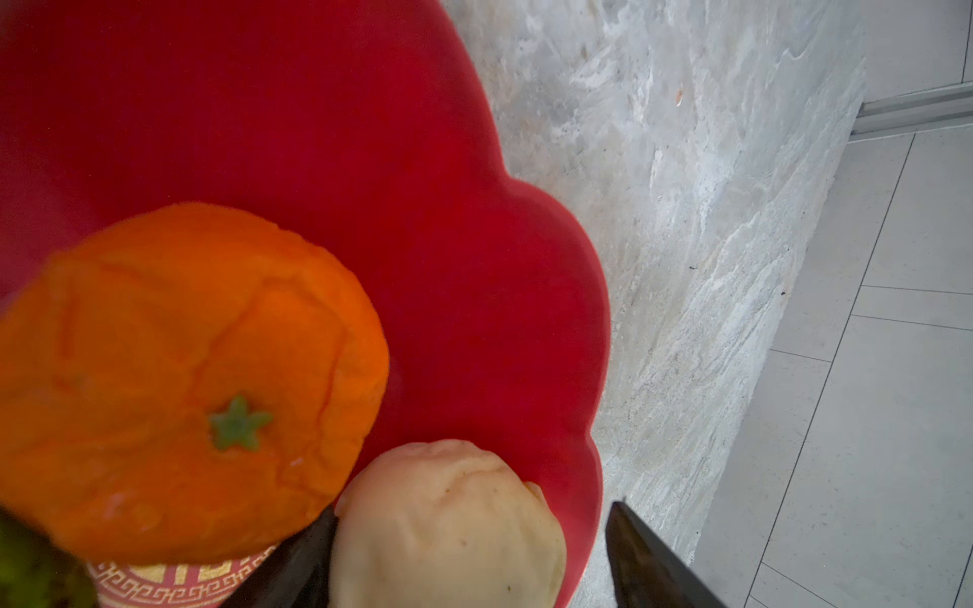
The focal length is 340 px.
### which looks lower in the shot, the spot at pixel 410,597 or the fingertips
The spot at pixel 410,597 is lower in the shot.

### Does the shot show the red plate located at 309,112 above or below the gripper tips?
The red plate located at 309,112 appears above the gripper tips in the shot.

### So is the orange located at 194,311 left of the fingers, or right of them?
The lateral correction needed for the orange located at 194,311 is to the left.

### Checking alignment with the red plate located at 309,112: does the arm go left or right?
To line up with the red plate located at 309,112, the gripper must shift left.

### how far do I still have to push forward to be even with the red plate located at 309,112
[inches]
Along the tool axis, the red plate located at 309,112 sits beyond the tool tip by 0.9in.

